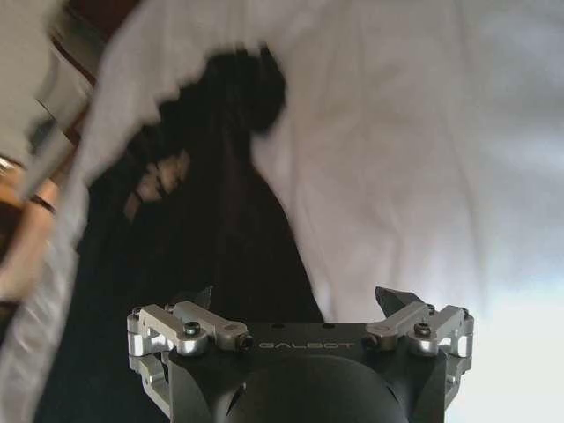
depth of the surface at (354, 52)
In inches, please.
Around 16 in.
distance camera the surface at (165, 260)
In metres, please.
I'd say 0.46 m.
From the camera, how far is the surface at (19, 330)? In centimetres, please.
It's 73 cm away.
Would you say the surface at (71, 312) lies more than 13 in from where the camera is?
yes
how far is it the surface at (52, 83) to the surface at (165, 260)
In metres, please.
About 3.77 m, straight-line.
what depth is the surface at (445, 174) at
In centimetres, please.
29 cm from the camera.
